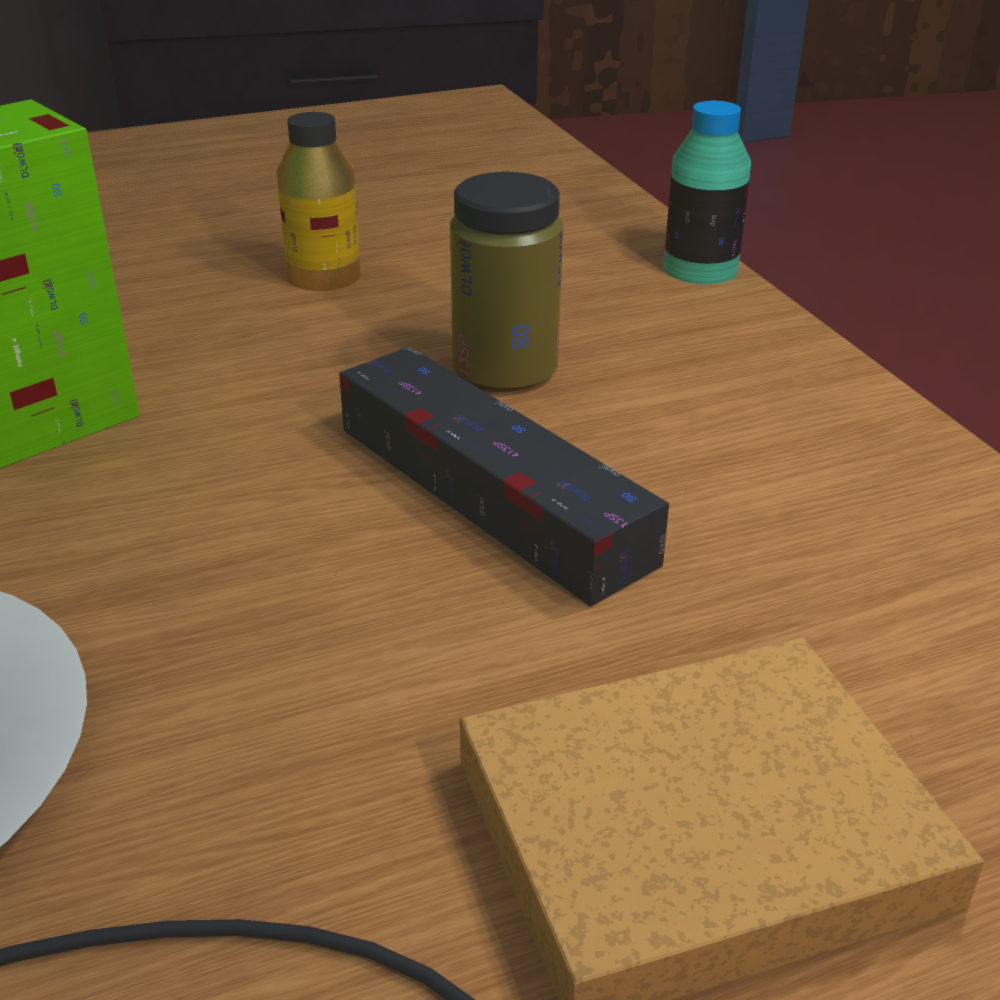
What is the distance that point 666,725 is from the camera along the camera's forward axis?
466mm

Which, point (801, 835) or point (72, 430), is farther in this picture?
point (72, 430)

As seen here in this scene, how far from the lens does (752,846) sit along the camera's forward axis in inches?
16.53

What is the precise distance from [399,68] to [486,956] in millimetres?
2121

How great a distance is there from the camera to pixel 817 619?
0.556m

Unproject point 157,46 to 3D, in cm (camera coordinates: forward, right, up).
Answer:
(219.3, -60.2, 79.7)

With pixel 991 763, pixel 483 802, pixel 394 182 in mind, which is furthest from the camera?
pixel 394 182

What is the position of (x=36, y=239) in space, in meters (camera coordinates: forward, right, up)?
(0.612, -0.227, 0.128)

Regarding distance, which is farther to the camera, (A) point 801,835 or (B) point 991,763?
(B) point 991,763

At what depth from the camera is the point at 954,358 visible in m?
2.275

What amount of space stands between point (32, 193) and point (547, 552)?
0.990 feet

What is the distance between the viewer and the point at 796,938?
1.327 feet

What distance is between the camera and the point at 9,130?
0.600 metres

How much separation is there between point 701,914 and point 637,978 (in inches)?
1.14

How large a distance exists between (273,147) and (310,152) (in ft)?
0.971

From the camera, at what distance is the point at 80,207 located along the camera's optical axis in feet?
2.034

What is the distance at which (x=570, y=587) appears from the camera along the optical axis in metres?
0.568
